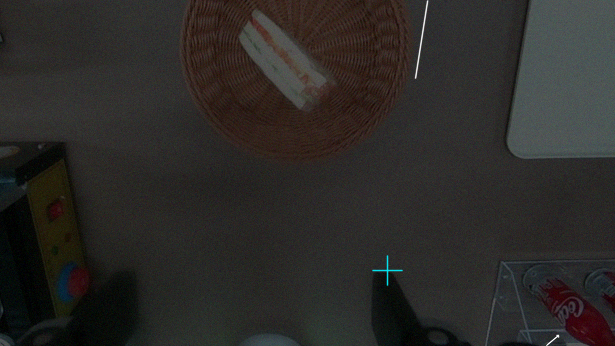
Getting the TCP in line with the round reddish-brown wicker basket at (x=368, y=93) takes 12.7 centimeters to the right and 6.4 centimeters up.
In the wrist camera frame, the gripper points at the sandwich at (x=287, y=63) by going up.
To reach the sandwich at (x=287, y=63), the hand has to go right.
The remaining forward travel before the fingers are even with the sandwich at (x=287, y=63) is 33.0 centimeters.
